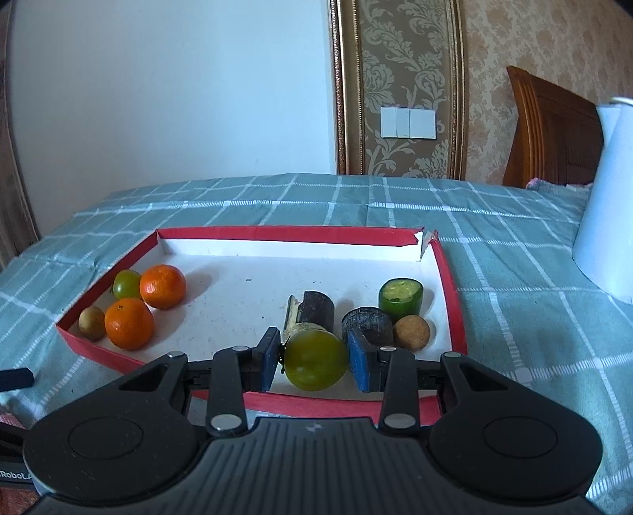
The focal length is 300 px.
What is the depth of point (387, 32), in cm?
60.9
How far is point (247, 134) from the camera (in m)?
0.807
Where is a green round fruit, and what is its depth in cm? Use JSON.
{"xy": [315, 361], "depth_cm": 12.7}
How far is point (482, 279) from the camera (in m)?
0.266
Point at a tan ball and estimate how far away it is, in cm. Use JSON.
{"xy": [412, 332], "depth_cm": 18.7}
